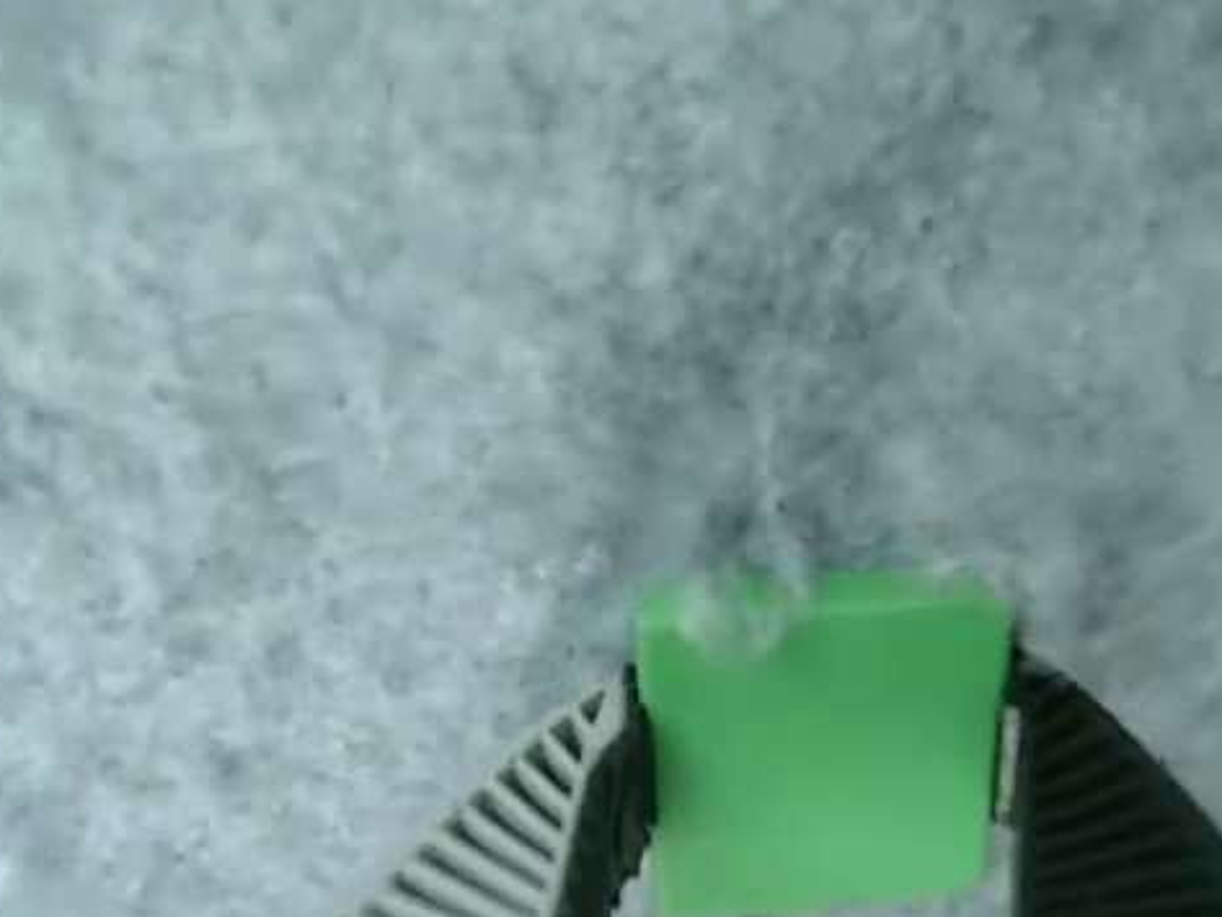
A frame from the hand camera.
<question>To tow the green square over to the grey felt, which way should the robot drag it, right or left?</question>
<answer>Left.</answer>
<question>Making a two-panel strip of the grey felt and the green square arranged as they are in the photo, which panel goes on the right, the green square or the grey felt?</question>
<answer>The green square.</answer>
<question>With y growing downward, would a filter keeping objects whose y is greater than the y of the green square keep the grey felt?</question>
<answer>No.</answer>
